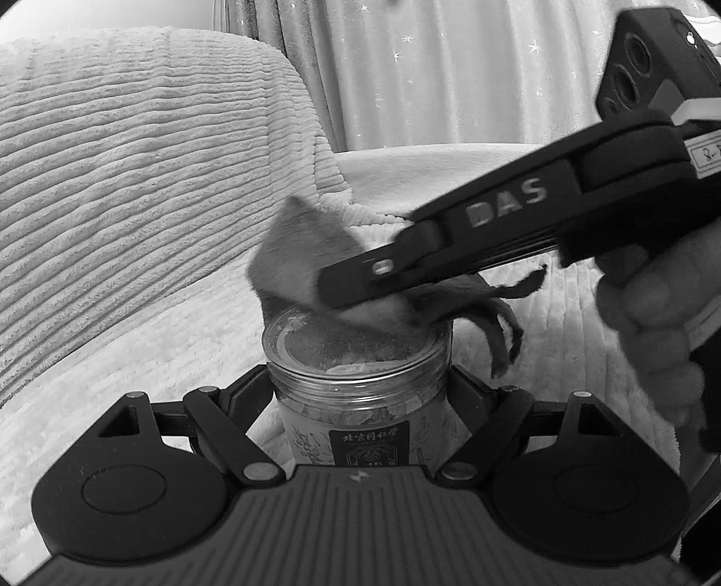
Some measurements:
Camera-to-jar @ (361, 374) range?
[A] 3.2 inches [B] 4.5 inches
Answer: [B]
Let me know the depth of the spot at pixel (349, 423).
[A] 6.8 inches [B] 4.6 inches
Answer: [B]
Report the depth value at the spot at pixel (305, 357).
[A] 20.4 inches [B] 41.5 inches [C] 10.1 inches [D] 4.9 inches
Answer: [D]
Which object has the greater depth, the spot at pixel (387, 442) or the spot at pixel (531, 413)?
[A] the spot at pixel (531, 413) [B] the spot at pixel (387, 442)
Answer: [B]
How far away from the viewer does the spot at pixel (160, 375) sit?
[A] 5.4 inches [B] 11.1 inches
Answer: [B]
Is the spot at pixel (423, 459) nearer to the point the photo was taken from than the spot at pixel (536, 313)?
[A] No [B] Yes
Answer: [B]
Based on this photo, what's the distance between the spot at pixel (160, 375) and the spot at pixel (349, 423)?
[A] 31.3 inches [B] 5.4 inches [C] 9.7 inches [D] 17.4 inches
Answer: [C]
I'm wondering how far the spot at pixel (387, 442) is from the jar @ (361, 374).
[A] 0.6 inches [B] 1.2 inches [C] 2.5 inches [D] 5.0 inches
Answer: [B]
